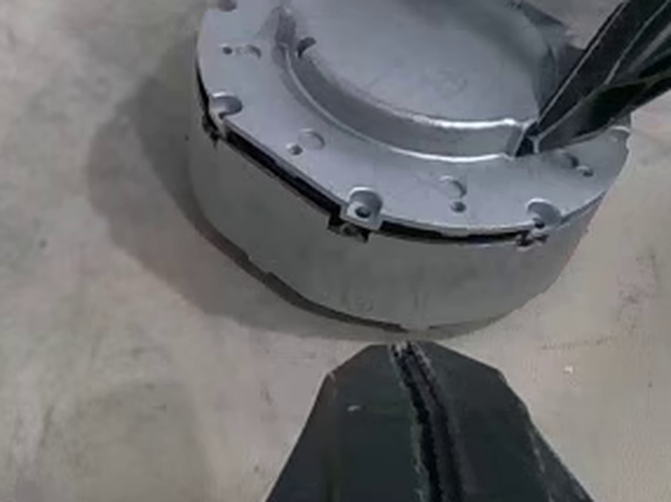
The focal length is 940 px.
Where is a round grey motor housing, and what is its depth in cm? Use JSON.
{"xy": [371, 95], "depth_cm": 17.8}
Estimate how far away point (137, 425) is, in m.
0.171
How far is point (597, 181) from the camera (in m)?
0.182
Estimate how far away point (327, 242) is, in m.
0.177
